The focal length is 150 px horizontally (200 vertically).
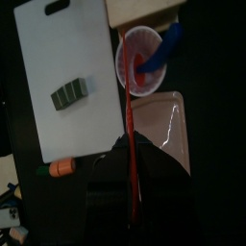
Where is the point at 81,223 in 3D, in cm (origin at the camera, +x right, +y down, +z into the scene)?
(-12.8, 22.4, 44.6)

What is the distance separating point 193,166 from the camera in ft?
1.302

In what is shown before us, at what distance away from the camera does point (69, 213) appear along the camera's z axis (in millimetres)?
449

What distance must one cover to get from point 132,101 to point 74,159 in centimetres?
21.2

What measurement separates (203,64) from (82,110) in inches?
13.29

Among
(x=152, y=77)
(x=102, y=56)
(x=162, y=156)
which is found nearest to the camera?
(x=162, y=156)

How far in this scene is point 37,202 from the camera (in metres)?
0.462

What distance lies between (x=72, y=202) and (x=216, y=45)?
0.511 m

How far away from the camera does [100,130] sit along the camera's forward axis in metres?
0.426

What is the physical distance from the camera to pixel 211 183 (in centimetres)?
39.3

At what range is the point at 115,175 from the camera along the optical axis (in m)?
0.079

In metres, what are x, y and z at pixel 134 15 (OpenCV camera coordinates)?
(0.019, -0.156, 0.289)

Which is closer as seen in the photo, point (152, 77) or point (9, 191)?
point (152, 77)

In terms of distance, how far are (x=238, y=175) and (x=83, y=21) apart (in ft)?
1.690

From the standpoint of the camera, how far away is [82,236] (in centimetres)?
44.6

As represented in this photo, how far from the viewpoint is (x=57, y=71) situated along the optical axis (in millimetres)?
439

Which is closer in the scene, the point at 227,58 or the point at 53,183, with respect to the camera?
the point at 227,58
